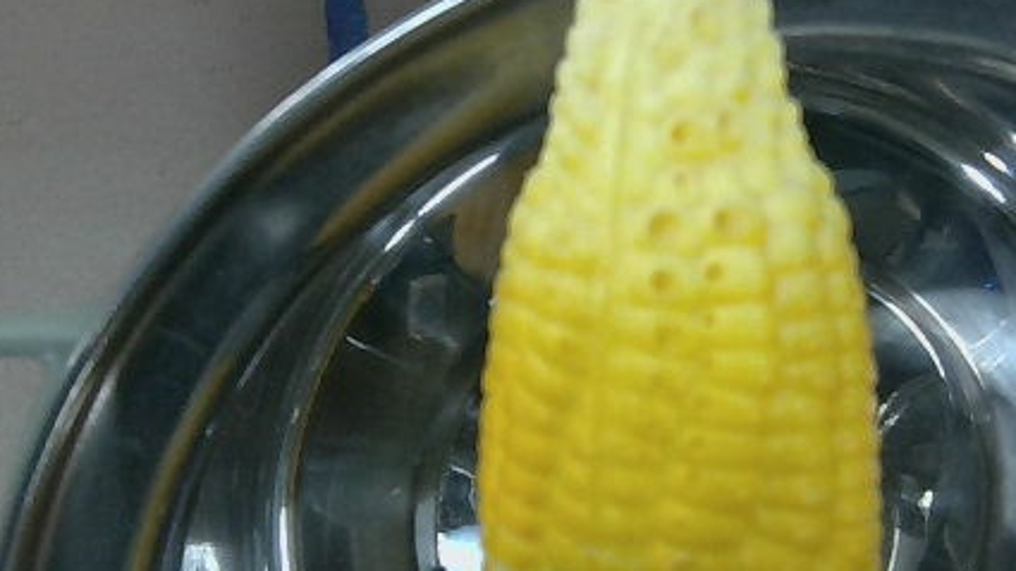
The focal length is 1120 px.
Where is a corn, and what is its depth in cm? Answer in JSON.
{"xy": [680, 452], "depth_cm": 11.2}
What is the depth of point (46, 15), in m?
0.265
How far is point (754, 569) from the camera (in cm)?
11.4
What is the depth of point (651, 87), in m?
0.112
